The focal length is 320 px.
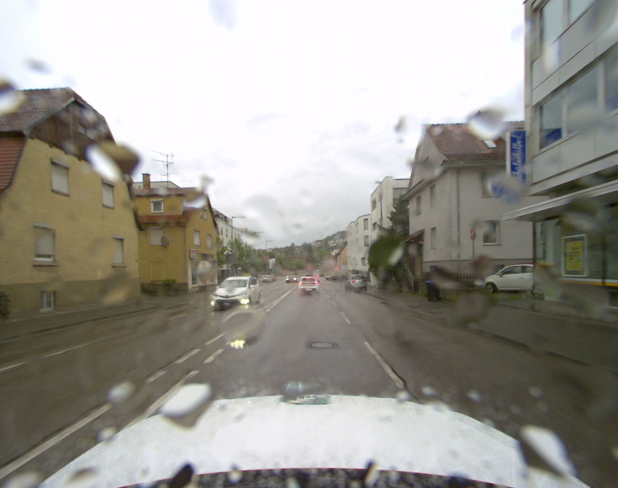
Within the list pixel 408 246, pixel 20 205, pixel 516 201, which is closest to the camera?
pixel 20 205

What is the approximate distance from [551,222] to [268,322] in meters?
10.3

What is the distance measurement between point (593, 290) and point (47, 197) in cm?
2033

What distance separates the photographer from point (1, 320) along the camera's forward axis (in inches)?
422

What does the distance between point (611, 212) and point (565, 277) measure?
2.54m

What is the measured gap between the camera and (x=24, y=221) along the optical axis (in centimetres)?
1244

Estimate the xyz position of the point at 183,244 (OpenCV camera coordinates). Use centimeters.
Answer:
(-1131, 10, 2849)

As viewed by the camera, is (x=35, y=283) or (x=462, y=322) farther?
(x=35, y=283)

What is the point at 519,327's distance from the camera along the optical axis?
834 centimetres

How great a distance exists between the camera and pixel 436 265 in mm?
21398

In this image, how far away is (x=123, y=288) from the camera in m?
18.4

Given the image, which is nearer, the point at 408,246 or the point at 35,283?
the point at 35,283

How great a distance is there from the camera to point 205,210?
3429 centimetres

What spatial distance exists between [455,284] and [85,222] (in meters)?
18.6

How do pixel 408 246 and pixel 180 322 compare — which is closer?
pixel 180 322

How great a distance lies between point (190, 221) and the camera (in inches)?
1171

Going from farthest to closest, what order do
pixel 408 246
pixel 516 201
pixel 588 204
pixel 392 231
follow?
1. pixel 392 231
2. pixel 408 246
3. pixel 516 201
4. pixel 588 204

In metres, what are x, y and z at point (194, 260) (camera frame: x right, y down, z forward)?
(-10.90, 1.60, 29.91)

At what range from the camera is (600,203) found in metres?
8.85

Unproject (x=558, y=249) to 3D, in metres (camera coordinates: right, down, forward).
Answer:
(8.52, 0.22, 11.20)

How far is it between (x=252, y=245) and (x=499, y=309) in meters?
66.0

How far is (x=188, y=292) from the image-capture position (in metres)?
28.0

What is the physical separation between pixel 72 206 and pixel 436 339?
54.5ft
